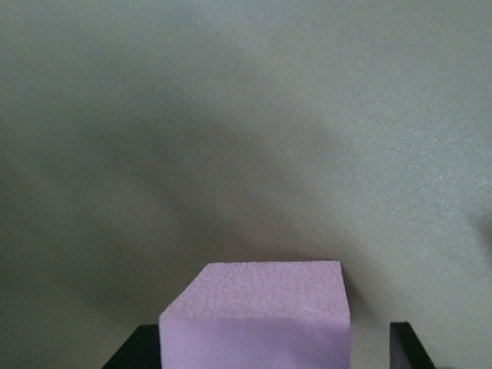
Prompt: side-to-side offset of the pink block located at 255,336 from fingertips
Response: 0.3 centimeters left

